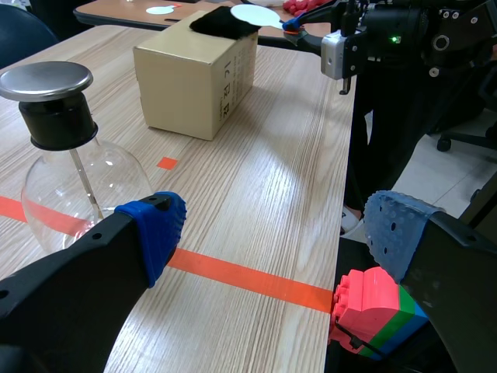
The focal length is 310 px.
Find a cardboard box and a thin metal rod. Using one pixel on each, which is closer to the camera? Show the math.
Cardboard box: pixel (194, 75), depth ≈ 33.9 cm
Thin metal rod: pixel (73, 151), depth ≈ 19.6 cm
Comparison: 19.6 < 33.9
Closer: thin metal rod
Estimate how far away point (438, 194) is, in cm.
141.8
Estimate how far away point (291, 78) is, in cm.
54.2
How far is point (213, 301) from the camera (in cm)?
24.4
